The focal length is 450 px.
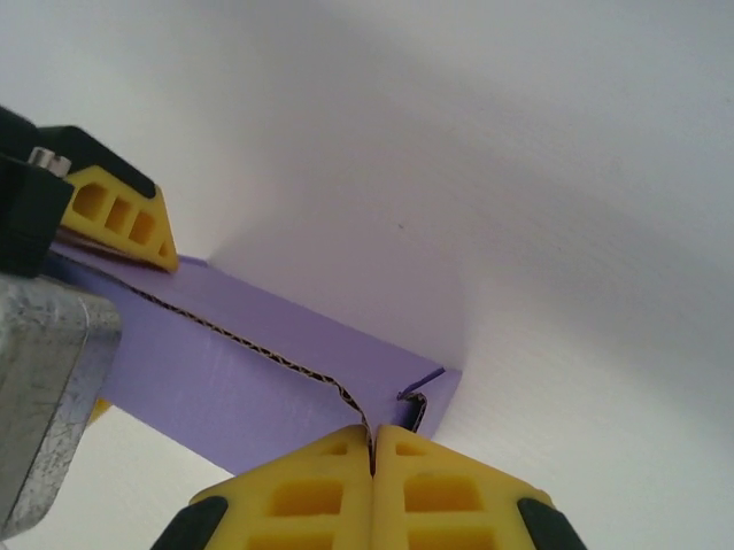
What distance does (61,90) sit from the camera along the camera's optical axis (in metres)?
0.30

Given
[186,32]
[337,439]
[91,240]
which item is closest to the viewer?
[337,439]

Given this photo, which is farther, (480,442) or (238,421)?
(480,442)

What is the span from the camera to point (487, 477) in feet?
0.23

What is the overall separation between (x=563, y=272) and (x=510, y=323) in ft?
0.11

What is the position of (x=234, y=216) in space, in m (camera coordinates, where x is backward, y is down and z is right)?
(-0.247, -0.032, -0.073)

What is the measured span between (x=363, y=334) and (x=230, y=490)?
0.15 metres

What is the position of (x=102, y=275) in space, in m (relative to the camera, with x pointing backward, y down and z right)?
(-0.138, 0.000, -0.081)

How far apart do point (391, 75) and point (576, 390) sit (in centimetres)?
17.7

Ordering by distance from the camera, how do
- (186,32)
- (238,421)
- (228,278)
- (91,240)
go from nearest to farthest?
(238,421)
(91,240)
(228,278)
(186,32)

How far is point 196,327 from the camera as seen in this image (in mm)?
122

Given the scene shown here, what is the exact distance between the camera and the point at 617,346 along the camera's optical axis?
0.19 m

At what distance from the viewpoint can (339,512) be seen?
6.1 cm

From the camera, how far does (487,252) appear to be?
0.21 meters

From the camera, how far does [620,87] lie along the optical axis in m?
0.20

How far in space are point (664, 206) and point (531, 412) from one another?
0.348 feet

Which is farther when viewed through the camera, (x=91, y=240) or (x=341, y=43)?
(x=341, y=43)

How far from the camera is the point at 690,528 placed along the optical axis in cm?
17.5

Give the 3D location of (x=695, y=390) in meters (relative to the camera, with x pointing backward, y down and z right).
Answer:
(-0.180, 0.047, 0.133)

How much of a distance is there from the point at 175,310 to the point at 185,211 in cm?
14.4

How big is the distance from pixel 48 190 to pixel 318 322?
0.409ft

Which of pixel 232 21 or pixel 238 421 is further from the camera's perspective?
pixel 232 21

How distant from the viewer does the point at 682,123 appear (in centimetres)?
19.2
